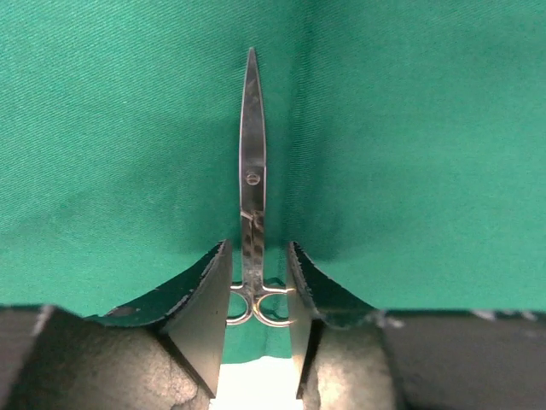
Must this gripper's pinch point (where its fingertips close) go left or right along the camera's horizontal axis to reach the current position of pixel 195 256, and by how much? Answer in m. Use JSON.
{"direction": "left", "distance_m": 0.030}

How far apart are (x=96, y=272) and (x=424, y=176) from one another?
155mm

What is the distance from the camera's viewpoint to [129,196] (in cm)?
13.7

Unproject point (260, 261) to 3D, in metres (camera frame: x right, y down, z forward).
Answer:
(-0.005, 0.025, 0.159)

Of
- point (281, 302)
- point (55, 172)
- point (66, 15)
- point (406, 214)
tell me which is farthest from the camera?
point (281, 302)

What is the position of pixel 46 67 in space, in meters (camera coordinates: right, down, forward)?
(-0.073, -0.046, 0.108)

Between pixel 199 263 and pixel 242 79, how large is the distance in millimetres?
64

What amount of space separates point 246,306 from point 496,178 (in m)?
0.131

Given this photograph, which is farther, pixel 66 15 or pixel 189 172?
pixel 189 172

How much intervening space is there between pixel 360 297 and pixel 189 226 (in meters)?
0.098

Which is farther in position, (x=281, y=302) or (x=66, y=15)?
(x=281, y=302)

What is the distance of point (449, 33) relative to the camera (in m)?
0.109

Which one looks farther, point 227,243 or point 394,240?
point 394,240

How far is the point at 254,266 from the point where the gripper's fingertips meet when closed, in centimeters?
1.5

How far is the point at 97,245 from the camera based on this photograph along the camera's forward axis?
150mm

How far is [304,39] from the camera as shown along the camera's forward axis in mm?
108

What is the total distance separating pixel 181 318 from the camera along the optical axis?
6.8 centimetres

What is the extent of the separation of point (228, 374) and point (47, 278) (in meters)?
0.121

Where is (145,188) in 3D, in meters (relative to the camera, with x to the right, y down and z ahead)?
(-0.051, -0.008, 0.135)

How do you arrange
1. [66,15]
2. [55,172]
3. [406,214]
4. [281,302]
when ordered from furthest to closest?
1. [281,302]
2. [406,214]
3. [55,172]
4. [66,15]

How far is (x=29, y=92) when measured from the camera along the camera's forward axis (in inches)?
4.40

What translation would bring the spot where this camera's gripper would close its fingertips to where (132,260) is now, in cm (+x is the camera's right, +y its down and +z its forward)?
(-6.0, 0.7, 0.7)

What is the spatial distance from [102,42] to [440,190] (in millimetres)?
140

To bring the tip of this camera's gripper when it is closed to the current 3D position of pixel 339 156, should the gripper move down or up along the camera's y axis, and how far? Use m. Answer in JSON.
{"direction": "up", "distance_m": 0.038}

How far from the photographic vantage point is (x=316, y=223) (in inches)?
5.91

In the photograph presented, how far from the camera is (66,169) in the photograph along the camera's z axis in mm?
128

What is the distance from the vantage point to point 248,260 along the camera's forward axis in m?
0.158
